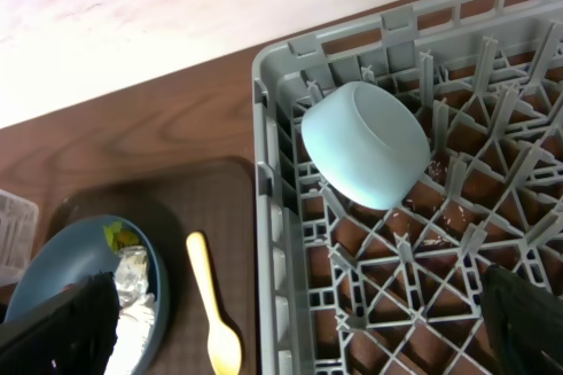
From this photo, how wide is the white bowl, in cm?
10.4cm
